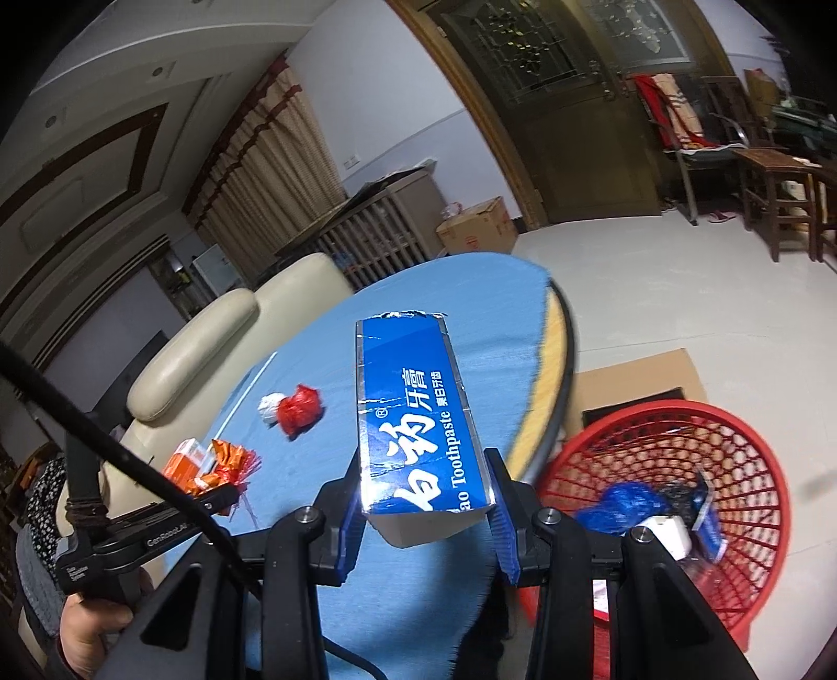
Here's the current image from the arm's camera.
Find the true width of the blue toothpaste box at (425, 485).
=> The physical width of the blue toothpaste box at (425, 485) comes out to 1.5 in.
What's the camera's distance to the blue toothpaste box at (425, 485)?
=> The image puts the blue toothpaste box at (425, 485) at a depth of 3.6 in.
